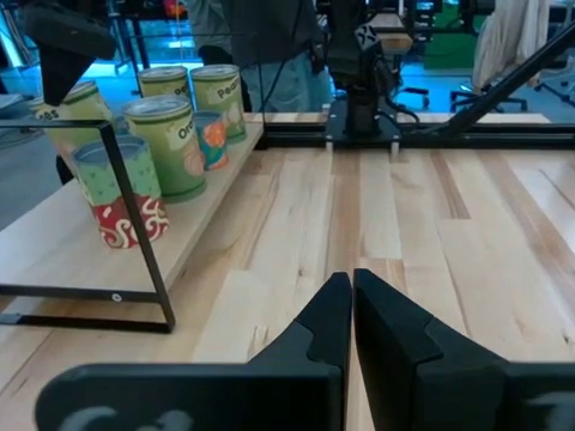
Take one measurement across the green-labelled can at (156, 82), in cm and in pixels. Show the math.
Actual span ≈ 5.9 cm
Opposite edges: (139, 82), (187, 82)
Span in the image = 187 - 139 = 48 px
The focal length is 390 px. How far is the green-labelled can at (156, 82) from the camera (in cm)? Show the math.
Distance = focal length × actual span / span in the image = 390 × 5.9 / 48 = 47.9 cm
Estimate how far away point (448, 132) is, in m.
0.638
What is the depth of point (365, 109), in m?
0.631
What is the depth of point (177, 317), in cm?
34.1
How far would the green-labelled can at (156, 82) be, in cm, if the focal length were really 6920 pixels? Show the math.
Distance = focal length × actual span / span in the image = 6920 × 5.9 / 48 = 850.6 cm
